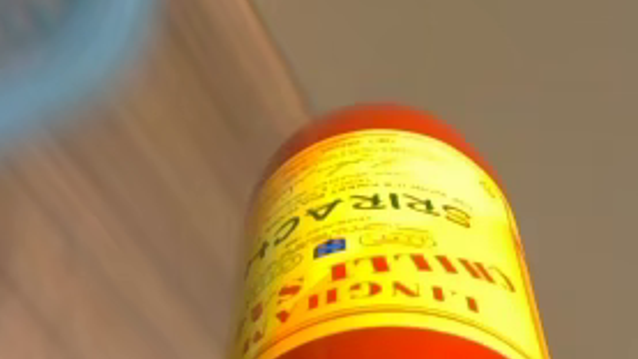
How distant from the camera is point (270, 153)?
28.33 inches

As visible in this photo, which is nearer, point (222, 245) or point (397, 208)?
point (397, 208)

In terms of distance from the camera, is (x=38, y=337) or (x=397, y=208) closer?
(x=397, y=208)

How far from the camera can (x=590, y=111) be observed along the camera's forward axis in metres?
0.587

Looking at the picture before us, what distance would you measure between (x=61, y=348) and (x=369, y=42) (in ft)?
1.173

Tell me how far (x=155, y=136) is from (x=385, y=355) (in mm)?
570

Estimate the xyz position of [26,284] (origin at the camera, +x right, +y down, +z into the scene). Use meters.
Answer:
(-0.203, 0.073, 0.543)

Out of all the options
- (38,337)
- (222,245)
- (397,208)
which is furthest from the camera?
(222,245)

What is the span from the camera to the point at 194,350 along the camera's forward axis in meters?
0.633

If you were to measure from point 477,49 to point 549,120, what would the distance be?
8.5 centimetres

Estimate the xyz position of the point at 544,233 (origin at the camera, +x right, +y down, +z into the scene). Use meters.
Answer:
(0.213, 0.051, 0.688)

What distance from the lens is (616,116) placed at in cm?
57.4

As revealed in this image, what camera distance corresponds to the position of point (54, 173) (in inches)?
22.26

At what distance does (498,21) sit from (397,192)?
20.18 inches

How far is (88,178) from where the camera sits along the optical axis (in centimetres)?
58.6

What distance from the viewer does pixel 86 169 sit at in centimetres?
58.5

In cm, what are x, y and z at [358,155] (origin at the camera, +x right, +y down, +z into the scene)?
(0.7, -0.4, 12.0)

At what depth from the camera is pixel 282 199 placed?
120 mm

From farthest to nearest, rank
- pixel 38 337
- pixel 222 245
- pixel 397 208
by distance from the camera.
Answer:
1. pixel 222 245
2. pixel 38 337
3. pixel 397 208

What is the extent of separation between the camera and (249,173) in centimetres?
69.8

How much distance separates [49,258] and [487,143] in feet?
1.222

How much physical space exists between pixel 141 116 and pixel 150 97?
1.8 cm
